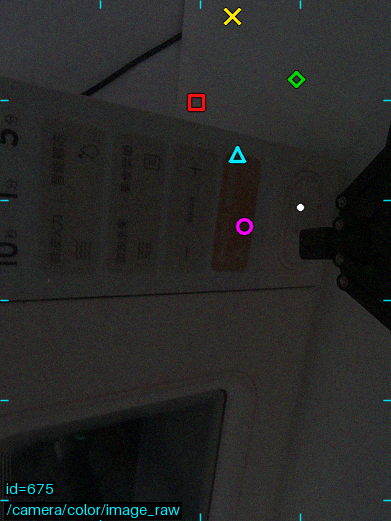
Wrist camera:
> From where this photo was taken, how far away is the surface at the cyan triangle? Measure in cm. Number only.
16
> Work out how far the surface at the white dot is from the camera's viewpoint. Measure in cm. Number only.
18
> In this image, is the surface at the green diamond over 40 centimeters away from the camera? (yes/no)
No
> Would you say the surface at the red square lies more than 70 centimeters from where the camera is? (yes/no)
No
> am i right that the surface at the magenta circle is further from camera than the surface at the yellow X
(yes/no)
No
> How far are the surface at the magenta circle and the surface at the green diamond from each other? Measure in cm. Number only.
16
